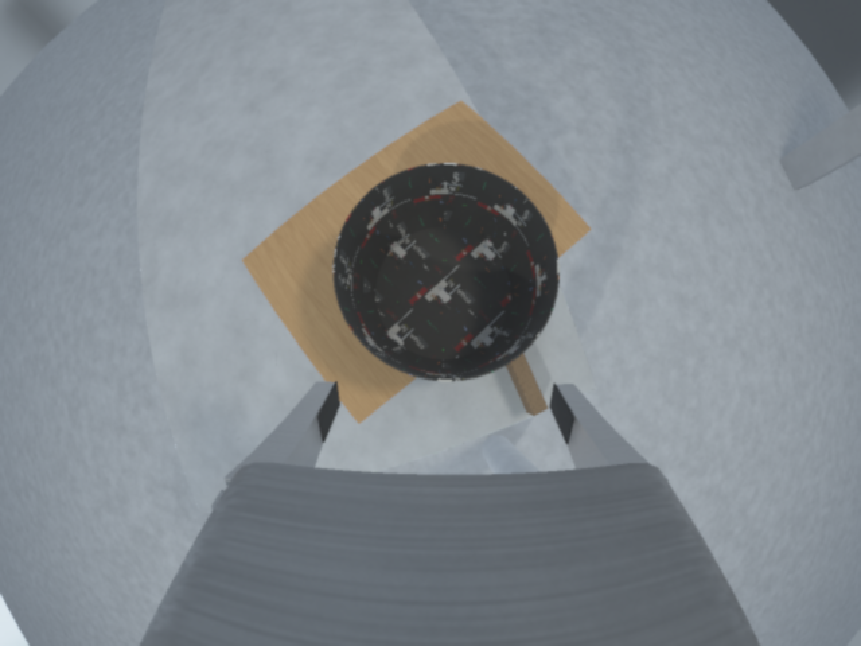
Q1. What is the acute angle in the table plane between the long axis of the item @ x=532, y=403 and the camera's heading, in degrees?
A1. approximately 22 degrees

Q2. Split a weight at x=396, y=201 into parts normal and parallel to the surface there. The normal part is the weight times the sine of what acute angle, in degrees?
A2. approximately 6 degrees

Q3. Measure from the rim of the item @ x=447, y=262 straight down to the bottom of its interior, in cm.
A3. approximately 13 cm

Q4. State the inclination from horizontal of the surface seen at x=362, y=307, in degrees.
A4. approximately 77 degrees

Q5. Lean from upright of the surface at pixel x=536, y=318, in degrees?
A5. approximately 4 degrees

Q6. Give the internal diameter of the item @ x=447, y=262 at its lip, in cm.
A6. approximately 22 cm

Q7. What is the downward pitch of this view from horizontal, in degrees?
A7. approximately 83 degrees

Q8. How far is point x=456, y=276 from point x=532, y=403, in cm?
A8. approximately 19 cm

